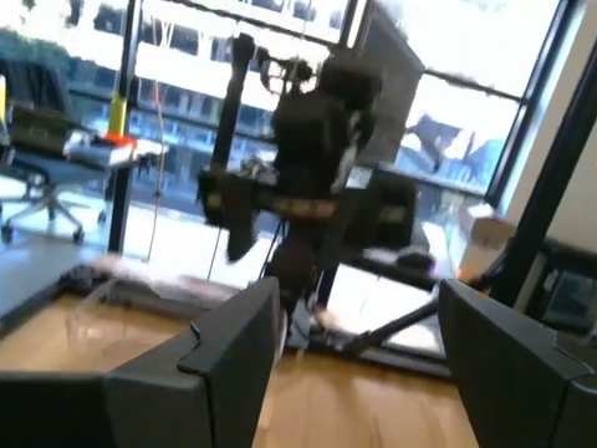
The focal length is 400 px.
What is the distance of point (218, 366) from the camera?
0.062 metres

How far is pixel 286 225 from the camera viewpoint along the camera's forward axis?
0.370m

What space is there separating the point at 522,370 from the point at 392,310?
100.2 centimetres

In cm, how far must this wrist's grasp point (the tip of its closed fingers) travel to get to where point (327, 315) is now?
73.5

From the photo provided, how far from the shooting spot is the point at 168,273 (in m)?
0.859

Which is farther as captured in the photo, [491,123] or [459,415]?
[491,123]

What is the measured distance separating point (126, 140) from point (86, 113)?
148.1 centimetres

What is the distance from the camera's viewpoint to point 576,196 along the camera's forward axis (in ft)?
9.505

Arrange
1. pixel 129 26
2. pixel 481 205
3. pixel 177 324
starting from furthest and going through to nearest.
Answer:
1. pixel 481 205
2. pixel 129 26
3. pixel 177 324

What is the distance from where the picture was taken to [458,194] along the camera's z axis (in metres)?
3.581

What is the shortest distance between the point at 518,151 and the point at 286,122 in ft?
11.912

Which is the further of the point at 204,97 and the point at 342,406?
the point at 204,97

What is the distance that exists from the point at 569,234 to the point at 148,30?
366.4cm

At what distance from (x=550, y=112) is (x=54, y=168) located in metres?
3.630

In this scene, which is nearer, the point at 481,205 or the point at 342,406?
the point at 342,406

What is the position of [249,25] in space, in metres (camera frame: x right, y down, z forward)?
(-0.380, -1.556, 3.187)

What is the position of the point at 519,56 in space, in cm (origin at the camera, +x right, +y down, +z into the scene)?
(183.4, -138.9, 321.7)

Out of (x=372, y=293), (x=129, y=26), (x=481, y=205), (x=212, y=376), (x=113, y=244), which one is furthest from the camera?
(x=481, y=205)

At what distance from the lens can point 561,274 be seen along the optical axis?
3.185 meters

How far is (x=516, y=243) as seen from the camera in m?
0.638

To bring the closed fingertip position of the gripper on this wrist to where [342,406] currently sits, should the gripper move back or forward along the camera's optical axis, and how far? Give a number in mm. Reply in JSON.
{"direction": "forward", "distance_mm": 504}

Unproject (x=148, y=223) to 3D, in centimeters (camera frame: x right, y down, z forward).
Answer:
(-117.1, -0.3, 323.4)

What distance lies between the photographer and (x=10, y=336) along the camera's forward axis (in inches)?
23.36

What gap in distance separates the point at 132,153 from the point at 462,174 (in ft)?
8.960

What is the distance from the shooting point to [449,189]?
357.3 cm

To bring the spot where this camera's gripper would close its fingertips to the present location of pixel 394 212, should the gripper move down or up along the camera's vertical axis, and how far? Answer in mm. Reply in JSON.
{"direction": "up", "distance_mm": 30}

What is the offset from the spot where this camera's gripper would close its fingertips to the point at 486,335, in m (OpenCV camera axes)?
(0.020, 0.002, -0.032)
